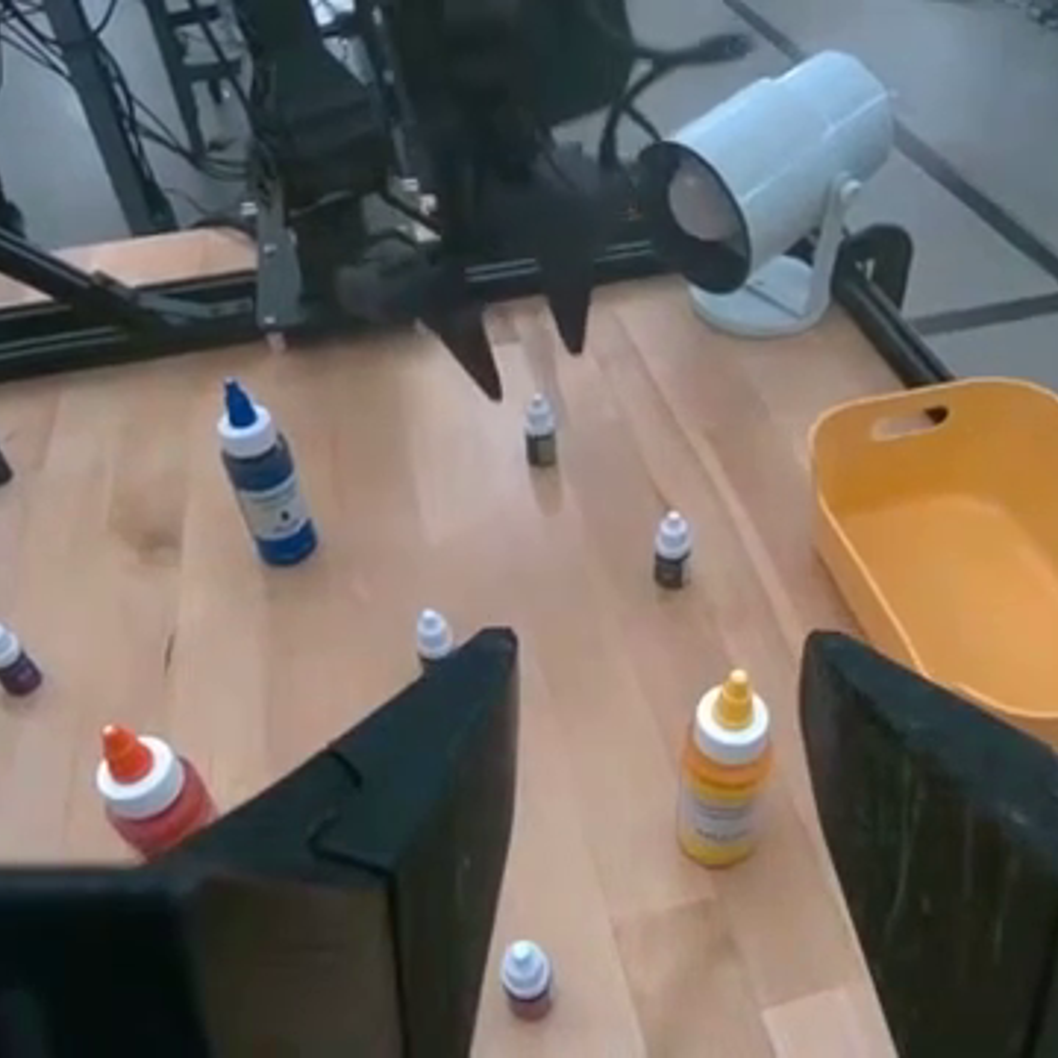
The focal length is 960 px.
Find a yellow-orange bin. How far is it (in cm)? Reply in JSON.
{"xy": [1038, 574], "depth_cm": 51.6}
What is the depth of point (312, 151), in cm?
64.9
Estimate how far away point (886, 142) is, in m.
0.65
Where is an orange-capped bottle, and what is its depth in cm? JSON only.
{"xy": [727, 771], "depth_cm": 36.0}
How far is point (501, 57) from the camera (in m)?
0.39
